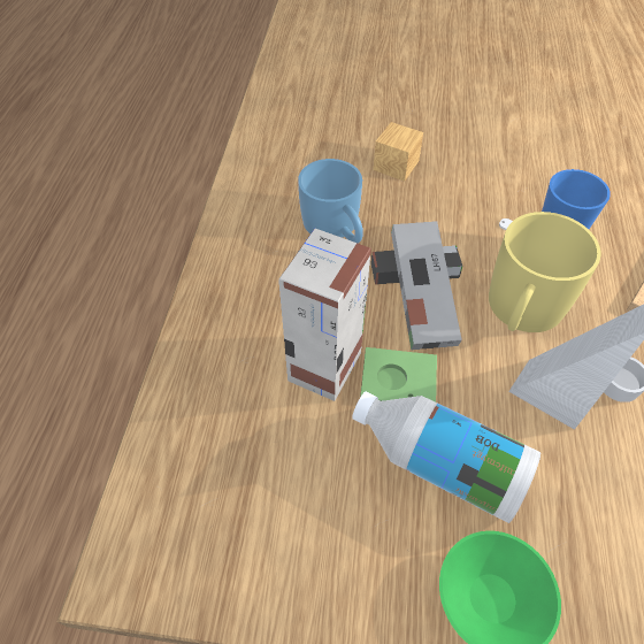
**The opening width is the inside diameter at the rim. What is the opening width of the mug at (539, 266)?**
~0.092 meters

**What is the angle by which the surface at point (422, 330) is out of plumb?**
~77 degrees

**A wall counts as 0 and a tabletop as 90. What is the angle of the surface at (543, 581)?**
~45 degrees

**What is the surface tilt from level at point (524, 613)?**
~40 degrees

